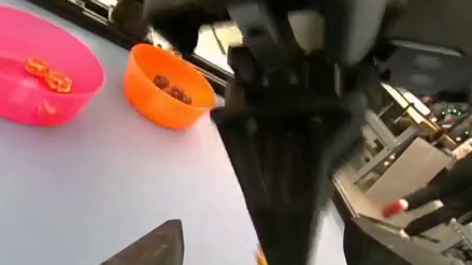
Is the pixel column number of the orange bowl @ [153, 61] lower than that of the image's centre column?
yes
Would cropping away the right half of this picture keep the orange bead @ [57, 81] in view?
yes
